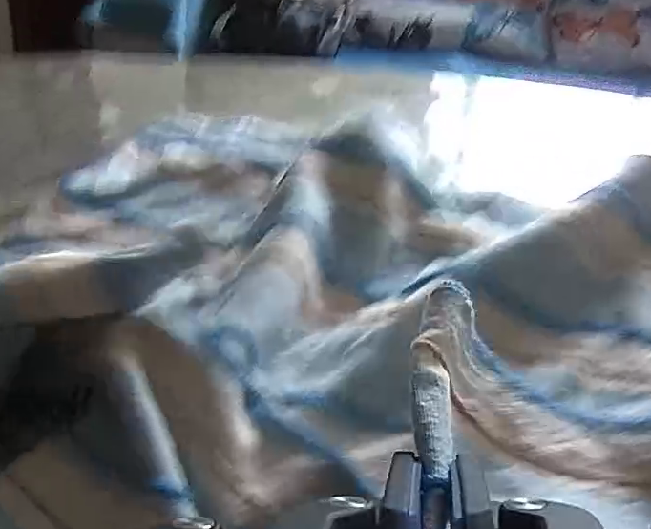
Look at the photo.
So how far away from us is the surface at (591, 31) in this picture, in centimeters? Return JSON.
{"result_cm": 154.2}
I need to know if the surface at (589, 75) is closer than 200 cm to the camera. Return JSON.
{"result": true}
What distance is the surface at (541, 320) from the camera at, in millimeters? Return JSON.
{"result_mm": 249}
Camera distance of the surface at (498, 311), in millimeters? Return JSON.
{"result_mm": 250}
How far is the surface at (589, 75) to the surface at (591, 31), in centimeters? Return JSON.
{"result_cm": 16.4}
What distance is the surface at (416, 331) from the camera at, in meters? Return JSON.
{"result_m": 0.231}
